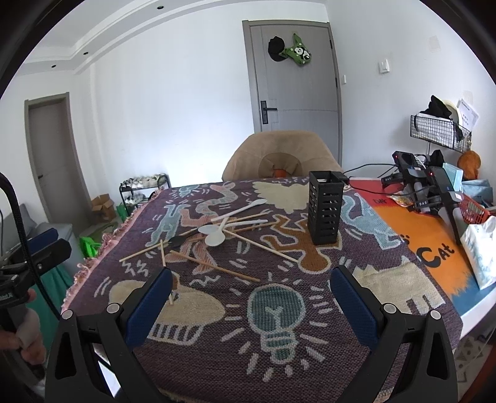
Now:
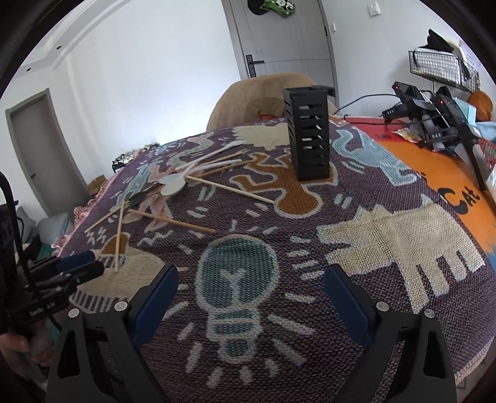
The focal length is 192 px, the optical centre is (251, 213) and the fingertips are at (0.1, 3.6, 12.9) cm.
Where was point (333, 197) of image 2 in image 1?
[338, 259]
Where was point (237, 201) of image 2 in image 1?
[270, 257]
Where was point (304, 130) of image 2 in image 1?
[323, 210]
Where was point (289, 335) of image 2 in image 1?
[314, 344]
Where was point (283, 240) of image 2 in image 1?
[306, 288]
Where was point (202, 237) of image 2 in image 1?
[249, 284]
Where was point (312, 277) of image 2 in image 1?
[325, 312]
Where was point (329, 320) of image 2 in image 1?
[336, 336]
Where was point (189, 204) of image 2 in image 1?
[230, 255]
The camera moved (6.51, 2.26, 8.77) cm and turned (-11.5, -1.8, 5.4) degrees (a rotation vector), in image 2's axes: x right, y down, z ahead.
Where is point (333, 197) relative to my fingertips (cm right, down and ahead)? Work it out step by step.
Match in image 1: (338, 259)
Lens distortion: too large to triangulate
Depth ≈ 21.5 cm
Right of the camera ≈ 9.9 cm
Down from the camera ≈ -2.0 cm
From the fingertips = (right, down, depth) - fingertips = (9.9, -2.0, 21.5) - (0.1, 3.6, 12.9) = (9.8, -5.6, 8.6) cm
If I closed now, would that point be between the fingertips? no
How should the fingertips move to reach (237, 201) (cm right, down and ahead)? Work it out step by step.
Match in image 1: (270, 257)
Lens distortion: small
With the camera's turn undone = (270, 257) rotated by (11.5, 1.8, -5.4) degrees = (278, 216)
Disparity in x = 278 - 237 = 41 px
Pixels from centre = 278 - 251 = 27 px
Depth = (focal length × move right - pixels from centre × move ahead) / disparity = (192 × 6.51 - 27 × 8.77) / 41 = (1249.92 - 236.79) / 41 = 1013.13 / 41 = 24.7 cm
Right of the camera = (x - centre x) × depth / focal length = (237 - 251) × 24.7 / 192 = -1.8 cm
Down from the camera = (y - centre y) × depth / focal length = (201 - 213) × 24.7 / 192 = -1.5 cm
From the fingertips = (right, down, depth) - fingertips = (-1.8, -1.5, 24.7) - (0.1, 3.6, 12.9) = (-1.9, -5.1, 11.8) cm
If I closed now, would that point be between the fingertips? no
